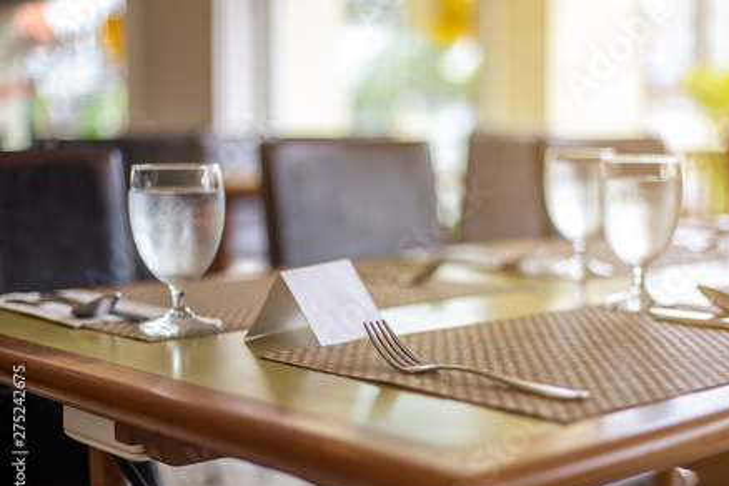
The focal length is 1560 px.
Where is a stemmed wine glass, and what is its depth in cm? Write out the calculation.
Location: (177, 233)
Edges: (175, 163), (180, 335)
Span in pixels = sqrt((180 - 175)^2 + (335 - 163)^2) = 172 px
Real span: about 15.5 cm
Distance from the camera = focal length * real span / span in pixels = 1560 * 15.5 / 172 = 140.6 cm
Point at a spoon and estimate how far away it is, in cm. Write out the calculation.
Location: (77, 305)
Edges: (12, 300), (114, 307)
Span in pixels = sqrt((114 - 12)^2 + (307 - 300)^2) = 102 px
Real span: about 9.7 cm
Distance from the camera = focal length * real span / span in pixels = 1560 * 9.7 / 102 = 148.4 cm
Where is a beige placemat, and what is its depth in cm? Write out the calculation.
Location: (255, 292)
Edges: (92, 325), (528, 285)
Span in pixels = sqrt((528 - 92)^2 + (325 - 285)^2) = 438 px
Real span: about 47.0 cm
Distance from the camera = focal length * real span / span in pixels = 1560 * 47.0 / 438 = 167.4 cm
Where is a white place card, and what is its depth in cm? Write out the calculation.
Location: (317, 303)
Edges: (260, 310), (371, 298)
Span in pixels = sqrt((371 - 260)^2 + (310 - 298)^2) = 112 px
Real span: about 9.9 cm
Distance from the camera = focal length * real span / span in pixels = 1560 * 9.9 / 112 = 137.9 cm
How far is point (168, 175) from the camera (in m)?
1.418
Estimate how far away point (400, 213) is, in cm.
237.5
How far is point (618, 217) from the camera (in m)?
1.502
